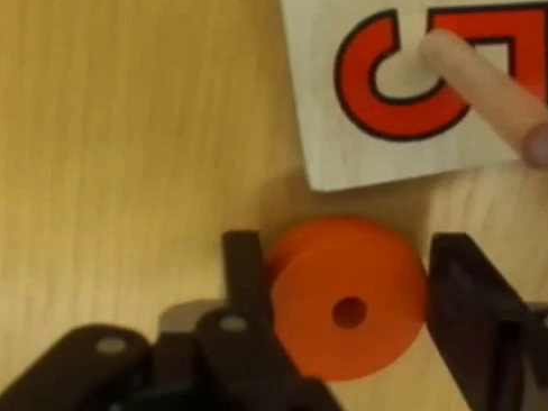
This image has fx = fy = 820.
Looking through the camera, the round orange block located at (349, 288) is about 168 mm away.
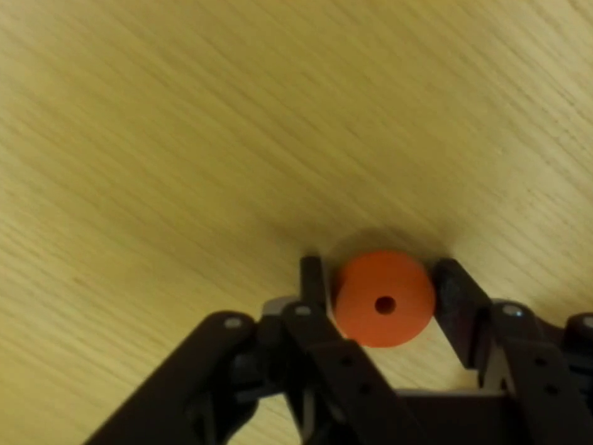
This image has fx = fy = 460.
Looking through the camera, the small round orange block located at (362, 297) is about 157 mm away.
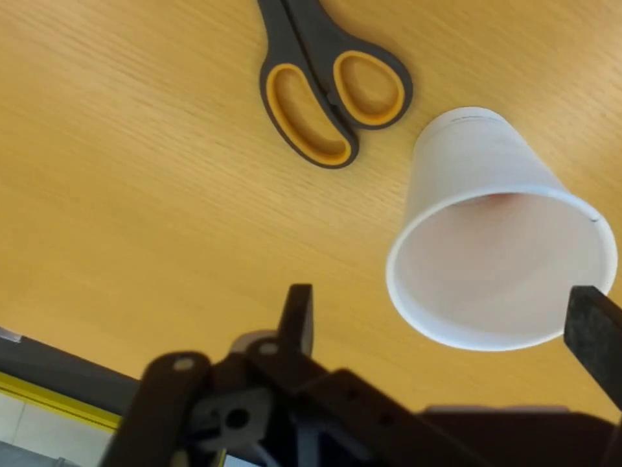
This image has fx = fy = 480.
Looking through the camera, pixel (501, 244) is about 243 mm away.
